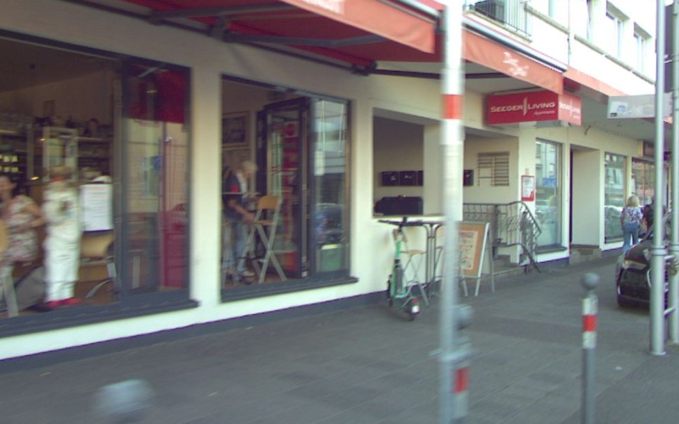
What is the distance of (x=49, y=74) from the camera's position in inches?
506

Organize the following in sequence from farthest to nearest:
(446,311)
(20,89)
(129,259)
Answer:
(20,89)
(446,311)
(129,259)

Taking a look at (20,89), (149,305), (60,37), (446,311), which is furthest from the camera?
(20,89)

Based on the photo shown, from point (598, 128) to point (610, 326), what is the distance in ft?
37.1

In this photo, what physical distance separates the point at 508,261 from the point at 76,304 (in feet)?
33.6

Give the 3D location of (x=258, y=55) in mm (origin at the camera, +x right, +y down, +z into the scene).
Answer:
(-920, -1697, 7715)

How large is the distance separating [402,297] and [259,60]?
347 centimetres

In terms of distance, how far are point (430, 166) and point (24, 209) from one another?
7.50 metres

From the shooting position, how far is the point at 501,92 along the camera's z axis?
1262 cm

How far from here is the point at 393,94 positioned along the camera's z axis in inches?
402

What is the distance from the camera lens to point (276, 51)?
26.2ft

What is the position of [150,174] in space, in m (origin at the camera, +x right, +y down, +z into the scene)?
(-1.98, -0.38, 7.05)

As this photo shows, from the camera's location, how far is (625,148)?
20963 mm

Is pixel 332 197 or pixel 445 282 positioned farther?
pixel 445 282

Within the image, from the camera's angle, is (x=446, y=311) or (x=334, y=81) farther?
(x=446, y=311)

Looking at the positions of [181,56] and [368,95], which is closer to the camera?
[181,56]

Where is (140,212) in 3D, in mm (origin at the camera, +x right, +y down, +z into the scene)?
(-2135, 6, 7177)

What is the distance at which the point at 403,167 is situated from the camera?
15.8m

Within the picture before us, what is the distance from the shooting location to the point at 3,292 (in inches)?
228

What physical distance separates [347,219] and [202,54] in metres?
3.38

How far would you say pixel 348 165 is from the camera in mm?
9431

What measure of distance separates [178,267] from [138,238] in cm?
58

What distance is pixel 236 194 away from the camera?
871cm
